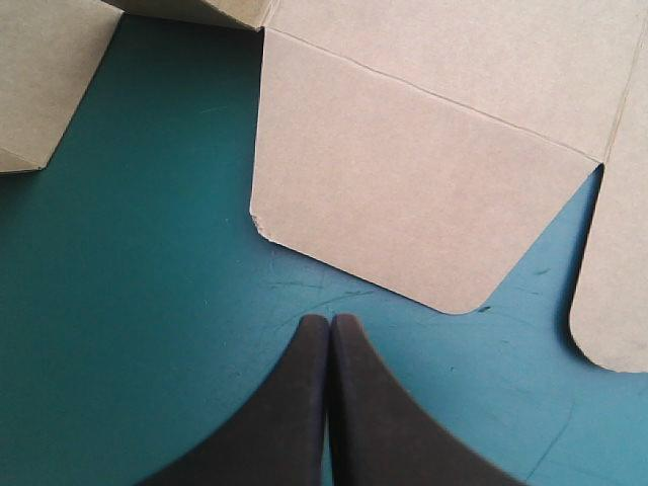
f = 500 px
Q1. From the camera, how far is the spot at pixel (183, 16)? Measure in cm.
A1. 27.1 centimeters

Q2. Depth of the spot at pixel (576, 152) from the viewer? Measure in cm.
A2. 25.6 centimeters

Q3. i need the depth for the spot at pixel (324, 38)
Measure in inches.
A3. 10.7 inches

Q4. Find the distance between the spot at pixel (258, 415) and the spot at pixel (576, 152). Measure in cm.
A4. 23.6 centimeters

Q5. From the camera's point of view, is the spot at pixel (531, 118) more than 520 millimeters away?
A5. no

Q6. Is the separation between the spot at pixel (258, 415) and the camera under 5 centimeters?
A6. no

